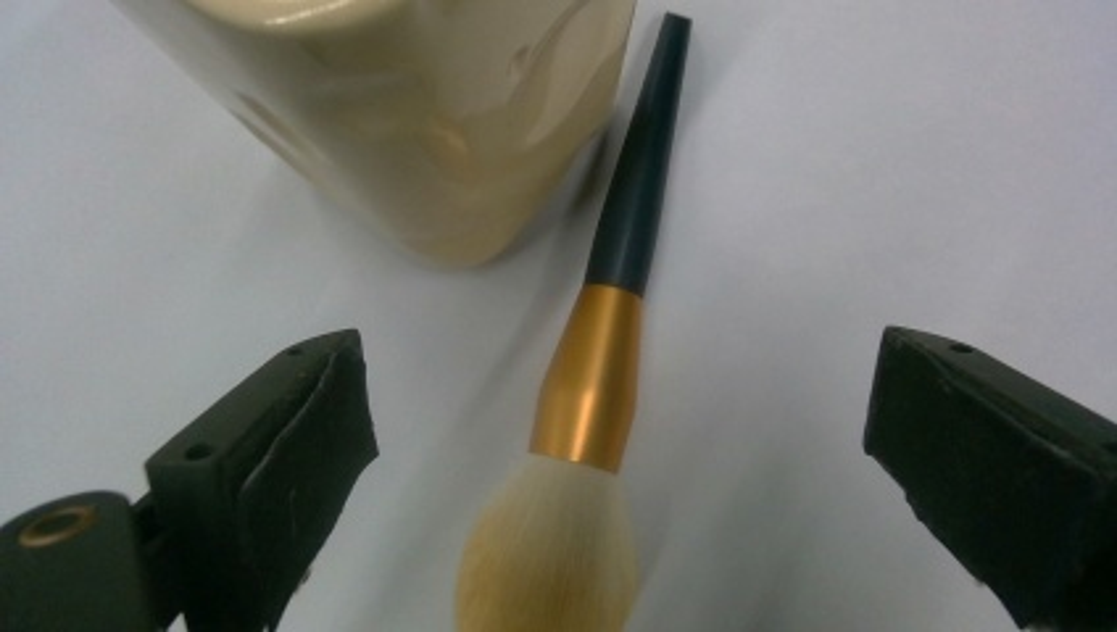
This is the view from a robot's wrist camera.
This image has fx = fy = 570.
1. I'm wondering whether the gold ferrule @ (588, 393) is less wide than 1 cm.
No
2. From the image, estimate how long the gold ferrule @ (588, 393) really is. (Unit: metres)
It comes to about 0.044 m.
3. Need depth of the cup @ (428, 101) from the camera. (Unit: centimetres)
Approximately 8.0 cm.
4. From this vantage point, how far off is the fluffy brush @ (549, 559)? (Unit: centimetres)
That's 11.8 cm.
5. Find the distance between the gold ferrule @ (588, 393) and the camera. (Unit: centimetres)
Its depth is about 13.7 cm.
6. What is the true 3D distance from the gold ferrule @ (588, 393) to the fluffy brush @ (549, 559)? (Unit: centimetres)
Roughly 3.8 cm in a straight line.
